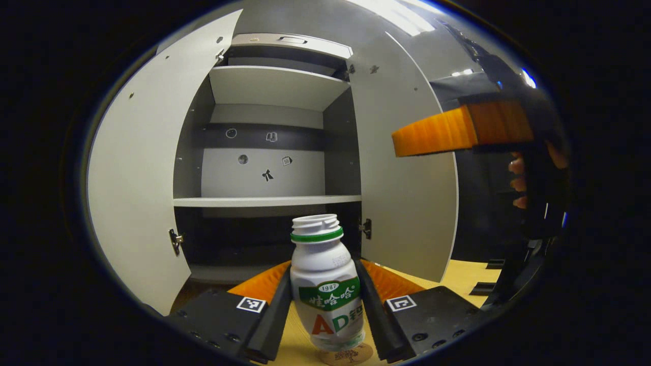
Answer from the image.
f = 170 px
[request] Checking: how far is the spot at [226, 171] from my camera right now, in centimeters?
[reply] Approximately 52.9 centimeters
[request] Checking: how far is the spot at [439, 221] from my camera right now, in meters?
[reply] Approximately 0.230 meters
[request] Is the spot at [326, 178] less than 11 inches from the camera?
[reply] No
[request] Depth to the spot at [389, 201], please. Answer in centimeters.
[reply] Approximately 34.1 centimeters
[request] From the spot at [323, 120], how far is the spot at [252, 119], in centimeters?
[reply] Approximately 31.7 centimeters
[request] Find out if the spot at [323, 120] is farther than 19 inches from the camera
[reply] Yes
